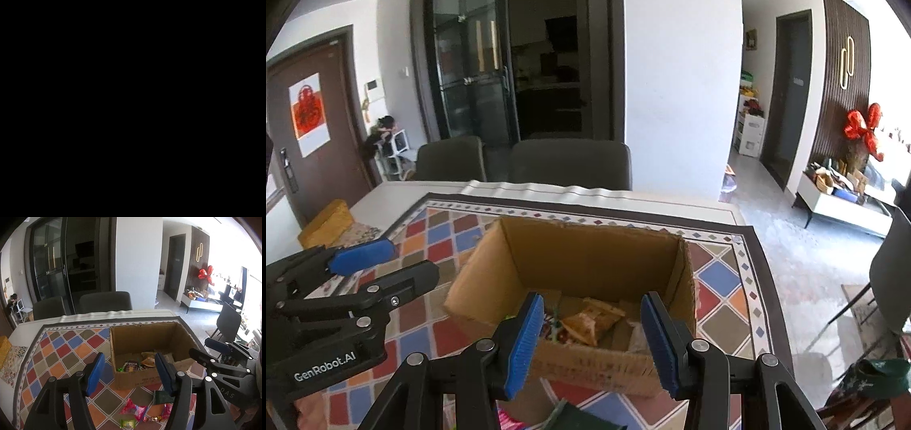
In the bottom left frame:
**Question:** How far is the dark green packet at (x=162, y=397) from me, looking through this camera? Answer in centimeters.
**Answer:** about 25.0 centimeters

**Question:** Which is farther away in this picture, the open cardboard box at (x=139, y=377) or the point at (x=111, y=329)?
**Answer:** the point at (x=111, y=329)

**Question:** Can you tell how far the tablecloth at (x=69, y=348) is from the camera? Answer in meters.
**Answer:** about 0.401 meters

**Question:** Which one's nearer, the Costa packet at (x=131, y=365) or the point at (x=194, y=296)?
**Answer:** the Costa packet at (x=131, y=365)

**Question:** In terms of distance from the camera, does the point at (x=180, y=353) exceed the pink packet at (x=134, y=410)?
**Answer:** yes

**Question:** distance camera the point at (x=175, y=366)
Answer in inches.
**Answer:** about 8.3 inches

